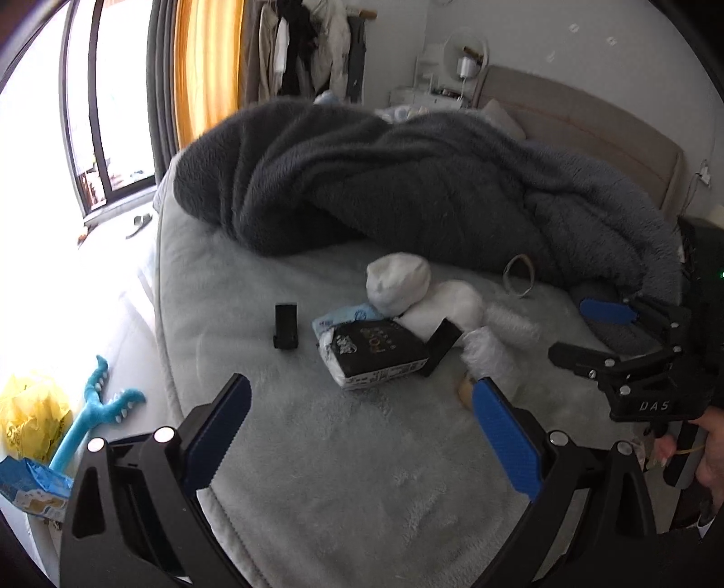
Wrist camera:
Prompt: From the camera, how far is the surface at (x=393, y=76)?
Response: Looking through the camera, the surface at (x=393, y=76) is about 184.5 centimeters away.

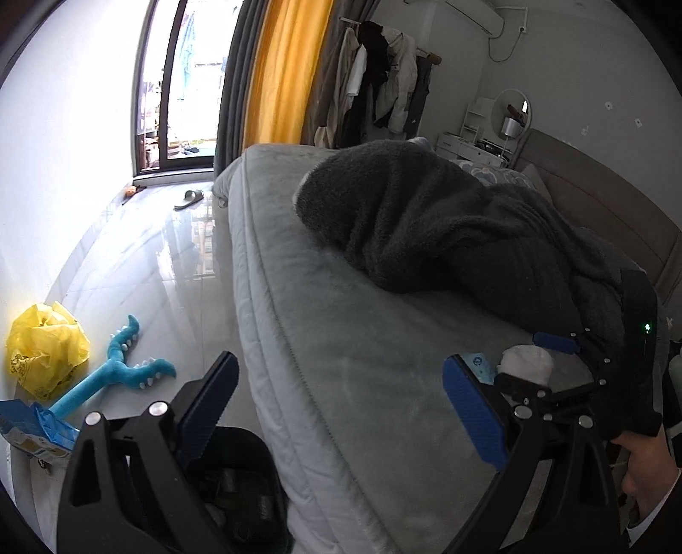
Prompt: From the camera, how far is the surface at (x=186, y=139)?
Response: Looking through the camera, the surface at (x=186, y=139) is about 163.6 centimeters away.

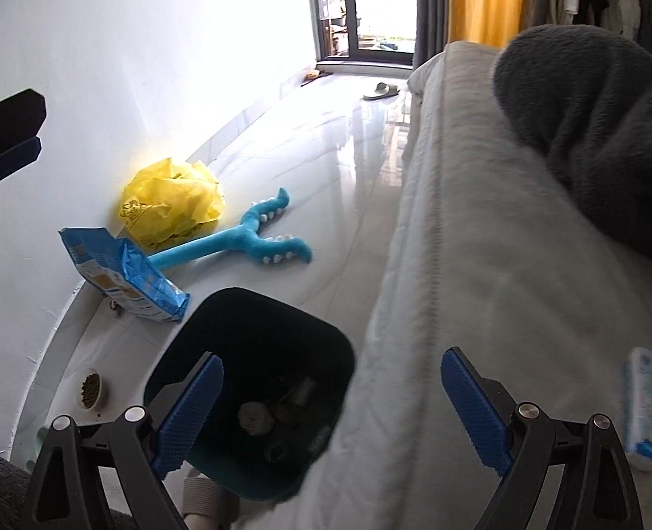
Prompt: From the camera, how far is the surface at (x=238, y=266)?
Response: Looking through the camera, the surface at (x=238, y=266) is about 76.2 centimeters away.

